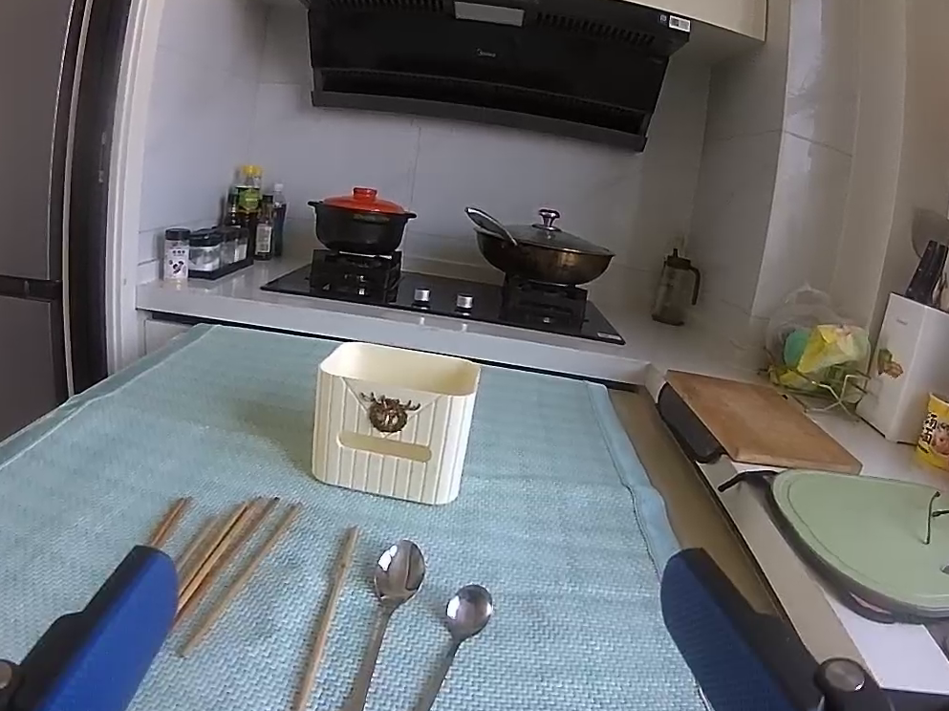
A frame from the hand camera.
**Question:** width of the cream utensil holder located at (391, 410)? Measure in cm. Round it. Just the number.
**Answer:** 16

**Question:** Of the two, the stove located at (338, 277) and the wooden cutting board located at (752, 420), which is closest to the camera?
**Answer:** wooden cutting board

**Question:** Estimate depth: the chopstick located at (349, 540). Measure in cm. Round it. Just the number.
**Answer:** 52

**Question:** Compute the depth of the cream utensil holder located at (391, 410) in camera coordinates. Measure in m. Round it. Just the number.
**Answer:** 0.58

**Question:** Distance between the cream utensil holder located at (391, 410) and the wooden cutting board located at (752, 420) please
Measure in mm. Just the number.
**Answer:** 529

